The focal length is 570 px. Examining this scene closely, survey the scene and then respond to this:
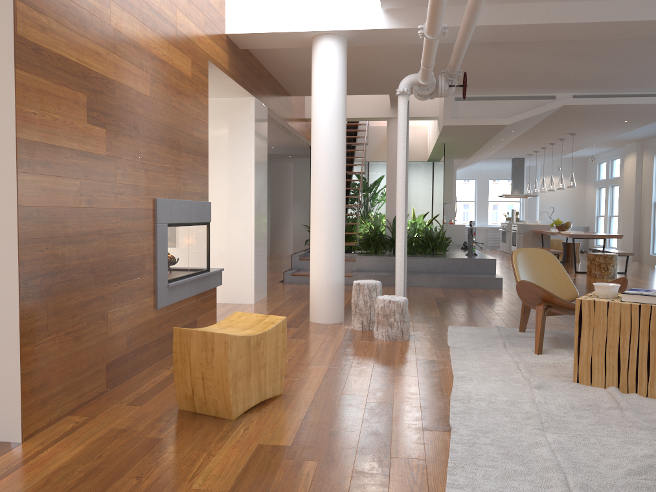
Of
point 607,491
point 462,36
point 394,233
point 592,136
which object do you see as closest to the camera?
point 607,491

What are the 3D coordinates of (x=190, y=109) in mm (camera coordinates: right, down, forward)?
(-1048, -1041, 4362)

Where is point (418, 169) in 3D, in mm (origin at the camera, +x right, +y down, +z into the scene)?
(2119, -1791, 13523)

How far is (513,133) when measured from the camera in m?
9.68

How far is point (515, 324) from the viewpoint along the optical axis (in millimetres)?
5360

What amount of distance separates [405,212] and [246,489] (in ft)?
12.0

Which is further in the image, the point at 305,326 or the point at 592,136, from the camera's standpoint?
the point at 592,136

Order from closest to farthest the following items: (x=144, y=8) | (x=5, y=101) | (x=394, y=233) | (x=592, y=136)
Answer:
(x=5, y=101)
(x=144, y=8)
(x=394, y=233)
(x=592, y=136)

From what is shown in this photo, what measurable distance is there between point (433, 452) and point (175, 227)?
2506mm

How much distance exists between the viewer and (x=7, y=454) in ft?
7.75

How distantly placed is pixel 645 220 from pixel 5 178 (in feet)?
43.2

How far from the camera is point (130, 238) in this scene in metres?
3.44

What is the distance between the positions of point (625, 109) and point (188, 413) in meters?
7.69

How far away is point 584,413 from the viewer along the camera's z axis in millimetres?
2914

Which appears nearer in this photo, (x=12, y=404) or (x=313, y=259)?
(x=12, y=404)

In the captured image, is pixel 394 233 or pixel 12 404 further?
pixel 394 233

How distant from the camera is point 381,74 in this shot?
274 inches

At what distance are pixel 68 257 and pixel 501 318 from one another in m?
4.17

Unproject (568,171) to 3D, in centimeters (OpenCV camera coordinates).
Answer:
(704, -219, 1680)

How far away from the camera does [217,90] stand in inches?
233

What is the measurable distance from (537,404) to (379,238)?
637 centimetres

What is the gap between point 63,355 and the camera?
9.10 ft

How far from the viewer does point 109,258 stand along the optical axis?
3.20 meters
